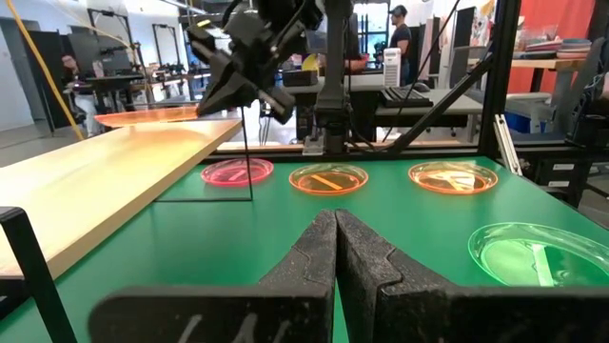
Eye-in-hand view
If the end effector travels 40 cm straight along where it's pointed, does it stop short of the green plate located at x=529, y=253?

no

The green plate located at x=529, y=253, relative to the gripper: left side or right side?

right

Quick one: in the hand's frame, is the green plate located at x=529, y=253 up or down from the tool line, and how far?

down 16.4 cm

